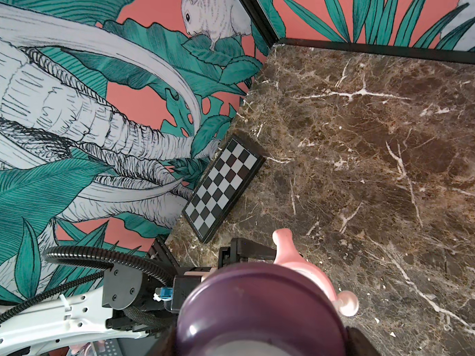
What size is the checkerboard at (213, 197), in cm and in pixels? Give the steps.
Actual size ≈ 27.8 cm
Endpoints: (192, 228), (250, 145)
Size in the image = sqrt((250 - 192)^2 + (228 - 145)^2) = 101 px
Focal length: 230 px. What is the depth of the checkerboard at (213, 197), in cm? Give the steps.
Distance from the camera = focal length * actual size / size in the image = 230 * 27.8 / 101 = 63.3 cm
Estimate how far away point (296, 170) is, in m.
0.563
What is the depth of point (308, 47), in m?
0.636
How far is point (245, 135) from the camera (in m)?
0.692
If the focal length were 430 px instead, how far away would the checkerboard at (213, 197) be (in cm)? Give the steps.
Distance from the camera = focal length * actual size / size in the image = 430 * 27.8 / 101 = 118.4 cm
